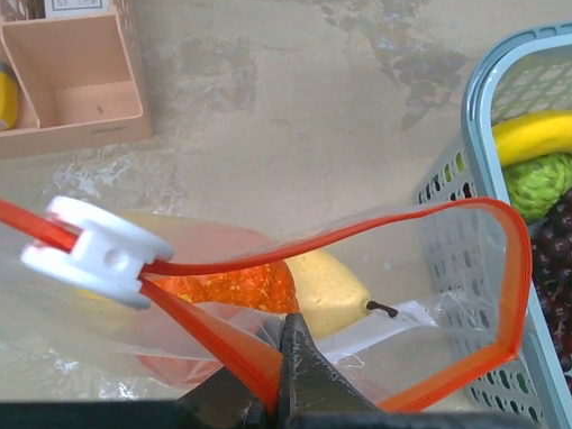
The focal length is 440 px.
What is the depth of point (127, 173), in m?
0.40
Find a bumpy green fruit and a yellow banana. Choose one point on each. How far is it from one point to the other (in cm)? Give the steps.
Bumpy green fruit: at (536, 182), depth ~ 35.7 cm
Yellow banana: at (526, 137), depth ~ 33.2 cm
Gap across the image ~ 3.7 cm
Depth gap = 35.7 - 33.2 = 2.5 cm
Straight-line distance = sqrt(gap across the image**2 + depth gap**2) = sqrt(3.7**2 + 2.5**2) = 4.5 cm
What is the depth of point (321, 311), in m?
0.24
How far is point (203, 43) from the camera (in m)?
0.43
